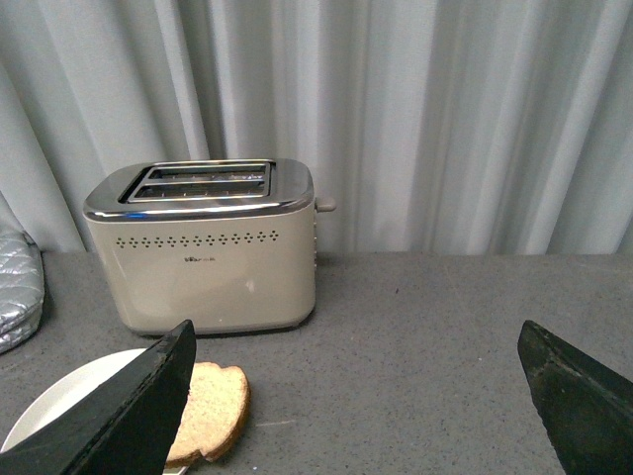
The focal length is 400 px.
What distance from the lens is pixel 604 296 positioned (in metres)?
0.562

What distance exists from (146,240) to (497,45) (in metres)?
0.507

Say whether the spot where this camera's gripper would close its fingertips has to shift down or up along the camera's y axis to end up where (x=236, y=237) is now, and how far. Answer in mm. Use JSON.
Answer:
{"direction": "up", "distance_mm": 28}

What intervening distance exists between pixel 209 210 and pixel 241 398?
186mm

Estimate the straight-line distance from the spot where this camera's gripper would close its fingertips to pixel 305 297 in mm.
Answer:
387

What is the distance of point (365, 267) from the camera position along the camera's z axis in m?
0.628

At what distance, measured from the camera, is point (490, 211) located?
2.061 feet

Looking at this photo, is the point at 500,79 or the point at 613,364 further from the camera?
the point at 500,79

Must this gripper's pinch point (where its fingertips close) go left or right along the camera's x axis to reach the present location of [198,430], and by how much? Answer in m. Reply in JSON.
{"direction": "left", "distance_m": 0.113}

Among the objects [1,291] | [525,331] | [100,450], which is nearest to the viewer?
[100,450]

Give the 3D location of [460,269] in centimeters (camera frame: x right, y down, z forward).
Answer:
(22.6, 4.3, 62.2)

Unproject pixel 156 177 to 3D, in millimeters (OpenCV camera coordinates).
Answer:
(-199, -80, 486)

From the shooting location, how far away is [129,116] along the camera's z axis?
1.806 ft

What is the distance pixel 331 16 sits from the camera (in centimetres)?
50.3

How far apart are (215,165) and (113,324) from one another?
0.817 ft

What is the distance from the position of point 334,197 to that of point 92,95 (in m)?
0.378

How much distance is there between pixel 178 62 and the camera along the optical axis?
522 mm

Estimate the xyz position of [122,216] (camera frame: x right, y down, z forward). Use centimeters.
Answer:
(-19.6, -2.6, 39.5)

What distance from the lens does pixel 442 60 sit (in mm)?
532

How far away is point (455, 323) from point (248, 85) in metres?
0.430

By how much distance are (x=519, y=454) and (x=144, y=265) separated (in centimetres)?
41.5

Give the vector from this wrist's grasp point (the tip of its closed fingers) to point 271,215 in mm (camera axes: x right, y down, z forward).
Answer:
(-55, -51, 308)

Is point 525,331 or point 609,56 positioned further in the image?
point 609,56

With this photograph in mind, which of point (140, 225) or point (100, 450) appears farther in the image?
point (140, 225)

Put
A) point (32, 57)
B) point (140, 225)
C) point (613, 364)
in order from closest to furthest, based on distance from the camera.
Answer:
point (140, 225) < point (613, 364) < point (32, 57)

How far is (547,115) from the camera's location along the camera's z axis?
58.0 centimetres

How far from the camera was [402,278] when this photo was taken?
0.603 m
